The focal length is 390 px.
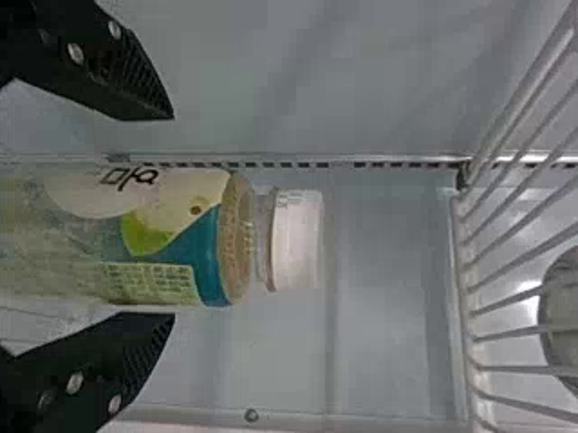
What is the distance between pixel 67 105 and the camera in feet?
0.850

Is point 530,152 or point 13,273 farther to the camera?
point 530,152

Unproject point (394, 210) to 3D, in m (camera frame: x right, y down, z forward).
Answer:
(0.086, -0.005, 0.314)

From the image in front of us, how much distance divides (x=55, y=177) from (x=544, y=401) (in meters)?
0.322

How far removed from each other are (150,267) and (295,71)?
134mm

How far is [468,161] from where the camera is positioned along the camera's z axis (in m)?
0.281

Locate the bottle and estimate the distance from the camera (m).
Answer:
(165, 239), 0.132 m

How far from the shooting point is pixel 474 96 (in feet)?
0.722

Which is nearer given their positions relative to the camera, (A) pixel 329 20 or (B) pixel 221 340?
(A) pixel 329 20

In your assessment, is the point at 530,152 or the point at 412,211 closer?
the point at 530,152

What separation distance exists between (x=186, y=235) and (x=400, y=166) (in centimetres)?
20.9

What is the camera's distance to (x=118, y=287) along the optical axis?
14.0cm

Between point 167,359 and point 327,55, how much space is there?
0.245 metres

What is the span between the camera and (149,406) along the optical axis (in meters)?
0.293

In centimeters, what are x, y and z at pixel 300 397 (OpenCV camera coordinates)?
(0.9, 13.2, 28.4)

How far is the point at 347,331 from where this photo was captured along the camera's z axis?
295 mm

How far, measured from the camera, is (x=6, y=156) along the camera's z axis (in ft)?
0.813

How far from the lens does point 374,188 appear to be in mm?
317
